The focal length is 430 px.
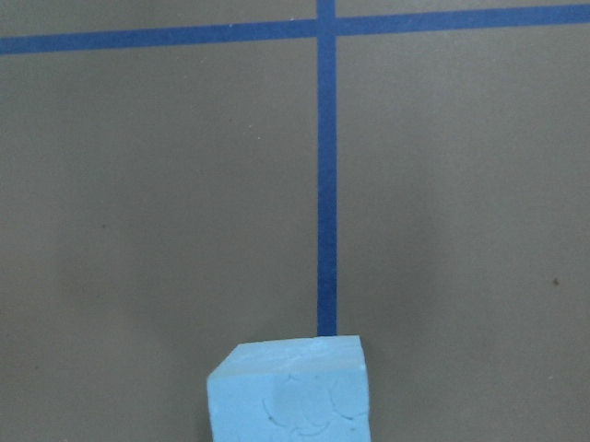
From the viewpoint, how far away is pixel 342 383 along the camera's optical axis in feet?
0.50

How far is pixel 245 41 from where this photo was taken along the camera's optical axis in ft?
0.76

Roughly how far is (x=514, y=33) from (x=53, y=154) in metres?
0.26

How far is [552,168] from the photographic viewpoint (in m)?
0.21

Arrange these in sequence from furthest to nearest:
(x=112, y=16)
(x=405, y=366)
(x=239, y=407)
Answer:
1. (x=112, y=16)
2. (x=405, y=366)
3. (x=239, y=407)

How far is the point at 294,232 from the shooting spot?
22.3 centimetres

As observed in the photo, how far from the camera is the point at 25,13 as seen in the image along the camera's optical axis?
0.24m

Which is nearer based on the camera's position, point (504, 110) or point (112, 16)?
point (504, 110)

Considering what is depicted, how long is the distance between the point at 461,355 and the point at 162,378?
0.507 feet

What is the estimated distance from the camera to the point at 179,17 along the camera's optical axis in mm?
235

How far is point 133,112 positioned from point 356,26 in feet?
0.43

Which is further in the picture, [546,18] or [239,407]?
[546,18]

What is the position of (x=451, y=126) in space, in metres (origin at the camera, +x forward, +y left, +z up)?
(0.220, -0.081, 0.048)

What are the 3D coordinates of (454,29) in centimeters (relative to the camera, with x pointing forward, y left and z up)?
(22.2, -8.3, 10.0)

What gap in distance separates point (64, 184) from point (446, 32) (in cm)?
22.2

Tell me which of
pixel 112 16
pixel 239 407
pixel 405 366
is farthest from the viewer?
pixel 112 16

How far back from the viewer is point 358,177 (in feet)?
0.73

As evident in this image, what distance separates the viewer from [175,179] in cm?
23.0

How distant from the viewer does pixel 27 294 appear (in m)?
0.23

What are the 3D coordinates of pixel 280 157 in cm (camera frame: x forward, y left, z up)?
(22.6, 0.8, 3.3)

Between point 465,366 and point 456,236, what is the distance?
0.215 feet

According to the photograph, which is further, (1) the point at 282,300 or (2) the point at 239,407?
(1) the point at 282,300

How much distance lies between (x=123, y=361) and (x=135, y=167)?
0.10 metres
